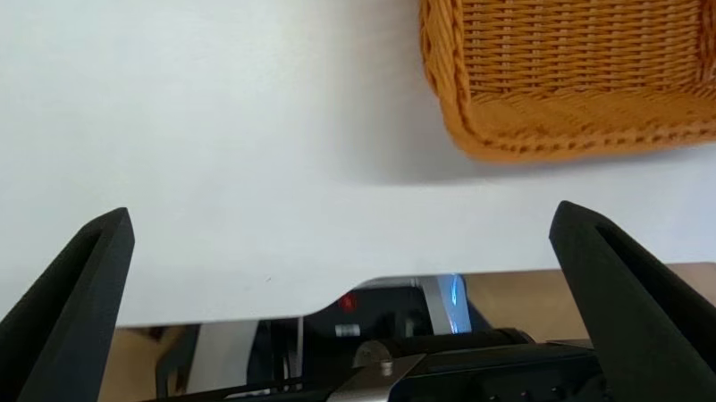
<question>How far is point (495, 379) from me, looking through this camera (centimeters)? Roughly is fine. Don't use digits.</question>
<answer>forty-six centimetres</answer>
<question>How far is point (77, 149) from me, looking through this camera (centimeters)? Roughly is fine. Don't use digits.</question>
<answer>thirty-four centimetres</answer>
<question>How far is point (592, 146) from me, looking through this camera (centimeters)? Roughly is fine. Don't use digits.</question>
<answer>thirty-five centimetres</answer>
<question>How far is point (172, 151) from me, looking through this camera (centimeters)? Roughly is fine. Don't use digits.</question>
<answer>thirty-six centimetres</answer>
<question>How far is point (57, 189) from me, looking through this camera (centimeters)? Roughly is fine. Don't use digits.</question>
<answer>thirty-four centimetres</answer>
<question>How far is point (7, 269) from me, looking through this camera (centimeters)? Roughly is fine. Don't use digits.</question>
<answer>thirty-three centimetres</answer>
<question>What's the camera depth reading for point (269, 238) (centimeters)? Roughly is fine. Don't use digits.</question>
<answer>thirty-eight centimetres</answer>
